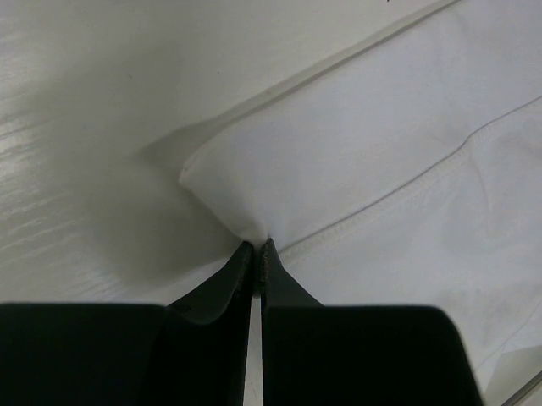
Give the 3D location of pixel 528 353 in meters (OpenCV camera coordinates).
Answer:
(0.275, 0.157, 0.352)

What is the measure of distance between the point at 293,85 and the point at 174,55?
4.7cm

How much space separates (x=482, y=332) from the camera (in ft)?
0.98

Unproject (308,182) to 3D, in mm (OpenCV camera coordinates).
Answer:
(18, -11, 155)

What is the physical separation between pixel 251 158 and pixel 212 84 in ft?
0.11

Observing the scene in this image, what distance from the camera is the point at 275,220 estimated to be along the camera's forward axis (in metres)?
0.15

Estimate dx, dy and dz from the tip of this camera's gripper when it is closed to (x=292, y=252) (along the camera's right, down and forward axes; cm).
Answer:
(1.7, 0.7, 1.7)

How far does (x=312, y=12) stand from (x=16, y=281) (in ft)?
0.49

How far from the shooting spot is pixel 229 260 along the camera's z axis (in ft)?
0.37

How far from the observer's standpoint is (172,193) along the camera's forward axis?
130mm

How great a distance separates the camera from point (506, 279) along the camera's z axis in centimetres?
27.7

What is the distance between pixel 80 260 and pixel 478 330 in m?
0.32

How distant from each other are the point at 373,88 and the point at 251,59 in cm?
6.0

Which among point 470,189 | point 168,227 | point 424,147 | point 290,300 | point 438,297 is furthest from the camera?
point 438,297

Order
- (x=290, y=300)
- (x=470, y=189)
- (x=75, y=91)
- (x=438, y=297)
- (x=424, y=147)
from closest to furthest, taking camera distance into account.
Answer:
(x=290, y=300) < (x=75, y=91) < (x=424, y=147) < (x=470, y=189) < (x=438, y=297)

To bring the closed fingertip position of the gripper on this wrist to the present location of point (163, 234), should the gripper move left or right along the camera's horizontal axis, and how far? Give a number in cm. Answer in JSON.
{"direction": "left", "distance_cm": 3.8}

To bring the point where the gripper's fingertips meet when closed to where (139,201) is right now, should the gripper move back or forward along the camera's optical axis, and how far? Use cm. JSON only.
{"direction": "back", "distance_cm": 2.3}

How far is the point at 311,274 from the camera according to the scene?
17.8 centimetres

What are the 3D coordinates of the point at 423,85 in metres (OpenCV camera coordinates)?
(0.076, -0.060, 0.165)

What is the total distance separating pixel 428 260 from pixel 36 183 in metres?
0.22

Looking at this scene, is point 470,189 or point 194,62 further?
point 470,189

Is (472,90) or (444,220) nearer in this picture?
(472,90)

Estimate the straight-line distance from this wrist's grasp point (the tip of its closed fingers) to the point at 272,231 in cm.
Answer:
1.1

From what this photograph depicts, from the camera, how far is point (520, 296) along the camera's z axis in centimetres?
30.0

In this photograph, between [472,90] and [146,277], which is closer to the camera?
[146,277]

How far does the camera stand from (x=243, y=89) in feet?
0.42

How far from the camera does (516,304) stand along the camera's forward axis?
0.30 metres
